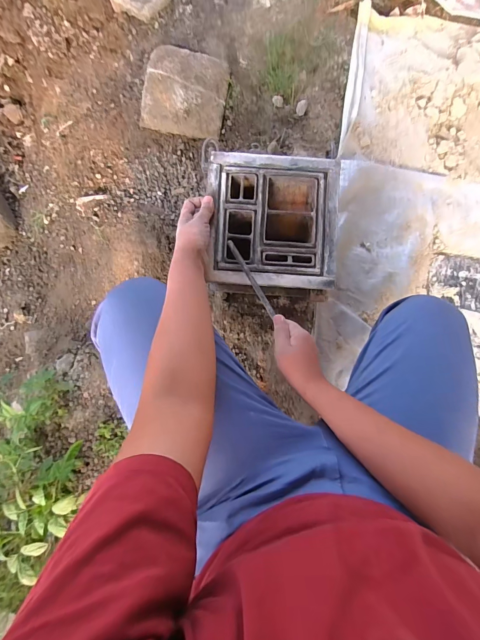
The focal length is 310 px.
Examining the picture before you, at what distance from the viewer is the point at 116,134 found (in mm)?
801

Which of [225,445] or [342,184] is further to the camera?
[342,184]

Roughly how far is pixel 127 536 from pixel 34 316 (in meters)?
0.855

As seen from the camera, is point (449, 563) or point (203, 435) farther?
point (203, 435)

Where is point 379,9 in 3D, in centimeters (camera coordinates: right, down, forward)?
(38.4, -85.9, 86.0)

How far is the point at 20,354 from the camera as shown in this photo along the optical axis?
0.885 metres

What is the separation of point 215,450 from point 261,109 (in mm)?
825

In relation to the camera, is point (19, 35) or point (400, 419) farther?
point (19, 35)

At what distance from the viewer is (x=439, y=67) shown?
0.791m

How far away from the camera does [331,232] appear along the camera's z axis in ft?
1.862

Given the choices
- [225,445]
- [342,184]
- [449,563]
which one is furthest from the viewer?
[342,184]

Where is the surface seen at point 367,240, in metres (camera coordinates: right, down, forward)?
(0.323, -0.202, 0.788)

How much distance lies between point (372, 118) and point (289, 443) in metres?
0.819

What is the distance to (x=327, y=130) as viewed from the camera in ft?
2.654

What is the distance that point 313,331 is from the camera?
0.762m

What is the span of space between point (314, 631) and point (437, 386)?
41.9 centimetres

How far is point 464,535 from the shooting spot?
32.0 centimetres

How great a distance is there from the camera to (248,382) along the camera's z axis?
47.7 centimetres

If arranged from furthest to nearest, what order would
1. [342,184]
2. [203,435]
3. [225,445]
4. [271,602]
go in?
[342,184], [225,445], [203,435], [271,602]

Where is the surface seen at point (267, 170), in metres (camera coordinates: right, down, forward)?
(0.050, -0.275, 0.573)

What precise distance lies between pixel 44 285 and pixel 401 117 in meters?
1.048

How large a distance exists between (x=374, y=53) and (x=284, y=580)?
110.7cm

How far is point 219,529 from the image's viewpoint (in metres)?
0.374
